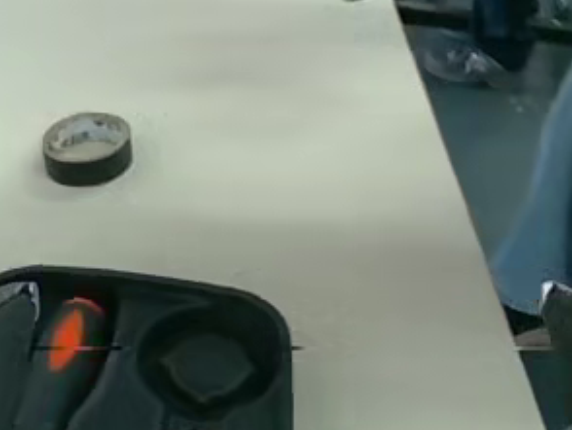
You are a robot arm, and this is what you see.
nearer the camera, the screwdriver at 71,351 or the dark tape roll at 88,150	The screwdriver
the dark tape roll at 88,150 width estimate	49 mm
